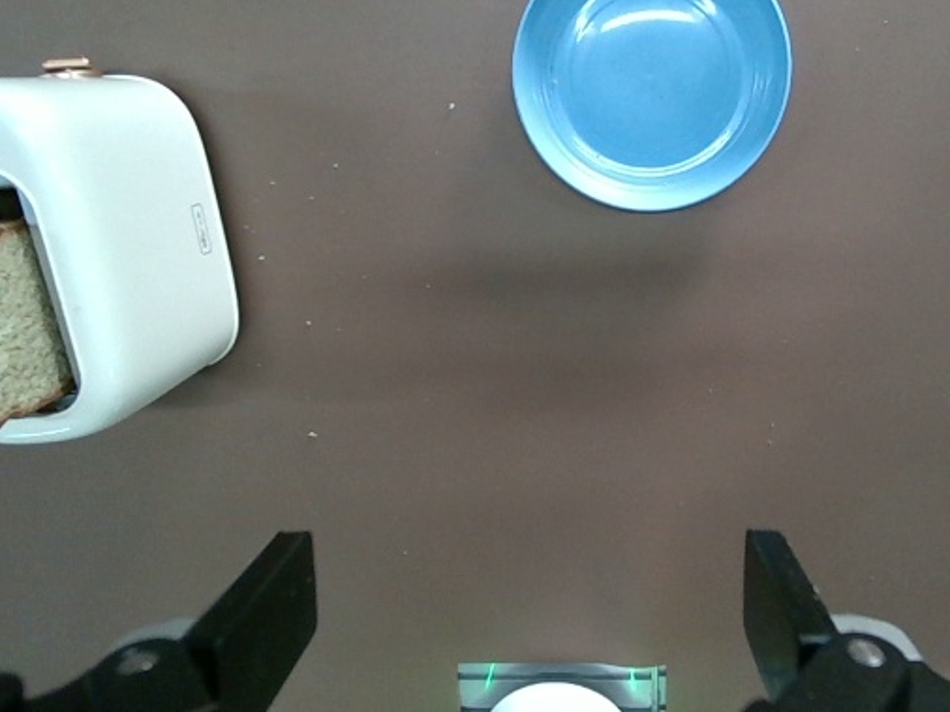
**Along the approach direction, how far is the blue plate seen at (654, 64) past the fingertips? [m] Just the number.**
0.388

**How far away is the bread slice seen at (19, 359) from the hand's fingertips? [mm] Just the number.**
406

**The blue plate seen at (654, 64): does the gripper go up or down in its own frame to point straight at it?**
up

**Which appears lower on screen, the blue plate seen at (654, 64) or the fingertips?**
the fingertips

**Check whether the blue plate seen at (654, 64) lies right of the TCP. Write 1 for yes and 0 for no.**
1

